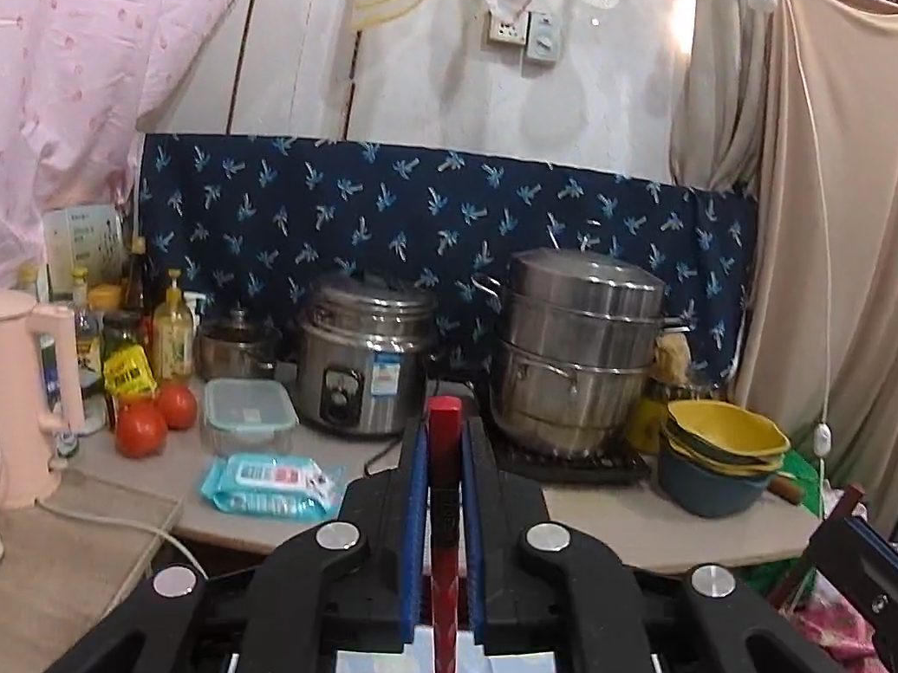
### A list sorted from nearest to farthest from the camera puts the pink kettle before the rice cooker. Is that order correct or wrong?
Correct.

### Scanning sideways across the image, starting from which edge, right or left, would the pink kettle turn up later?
Right.

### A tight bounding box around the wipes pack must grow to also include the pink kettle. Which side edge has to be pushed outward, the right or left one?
Left.

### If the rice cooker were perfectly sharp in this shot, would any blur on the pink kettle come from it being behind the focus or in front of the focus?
In front of the focus.

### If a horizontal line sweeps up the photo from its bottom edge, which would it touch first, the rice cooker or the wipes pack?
The wipes pack.

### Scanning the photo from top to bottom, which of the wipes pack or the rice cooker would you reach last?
The wipes pack.

